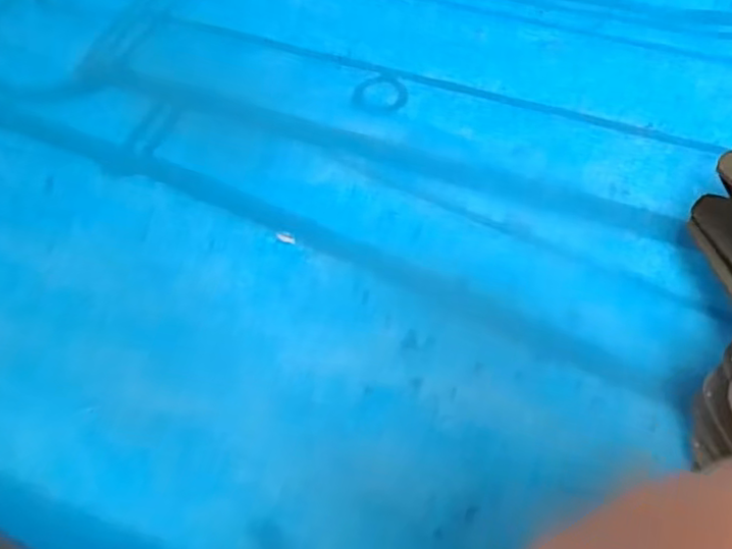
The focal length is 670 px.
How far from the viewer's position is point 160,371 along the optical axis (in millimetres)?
296

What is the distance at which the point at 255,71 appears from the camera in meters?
0.372

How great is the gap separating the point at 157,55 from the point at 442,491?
0.282 metres

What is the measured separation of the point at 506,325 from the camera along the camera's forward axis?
0.277m

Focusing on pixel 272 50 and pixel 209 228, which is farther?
pixel 272 50

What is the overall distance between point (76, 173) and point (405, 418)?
202mm

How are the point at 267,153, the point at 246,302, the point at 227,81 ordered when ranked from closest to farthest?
the point at 246,302 → the point at 267,153 → the point at 227,81

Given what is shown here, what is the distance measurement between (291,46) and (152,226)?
12.9cm

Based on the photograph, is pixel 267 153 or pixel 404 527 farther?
pixel 267 153

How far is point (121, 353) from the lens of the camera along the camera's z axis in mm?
303

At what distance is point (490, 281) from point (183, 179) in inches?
6.17

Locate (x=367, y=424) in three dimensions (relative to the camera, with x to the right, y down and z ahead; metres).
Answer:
(0.003, 0.055, 0.271)

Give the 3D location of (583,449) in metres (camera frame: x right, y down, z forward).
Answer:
(0.082, 0.064, 0.251)

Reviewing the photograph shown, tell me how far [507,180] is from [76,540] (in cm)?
21.0

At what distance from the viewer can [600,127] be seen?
31.5cm

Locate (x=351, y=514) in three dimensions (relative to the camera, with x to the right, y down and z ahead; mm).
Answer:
(-2, 83, 259)

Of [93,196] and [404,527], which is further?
[93,196]

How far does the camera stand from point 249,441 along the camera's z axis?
0.912ft

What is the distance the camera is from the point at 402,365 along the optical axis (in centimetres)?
27.8

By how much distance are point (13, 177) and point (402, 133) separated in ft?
0.603

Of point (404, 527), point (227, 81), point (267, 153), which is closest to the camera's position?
point (404, 527)

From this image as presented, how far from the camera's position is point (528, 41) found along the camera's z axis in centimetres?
35.2

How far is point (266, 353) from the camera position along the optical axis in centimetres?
29.3
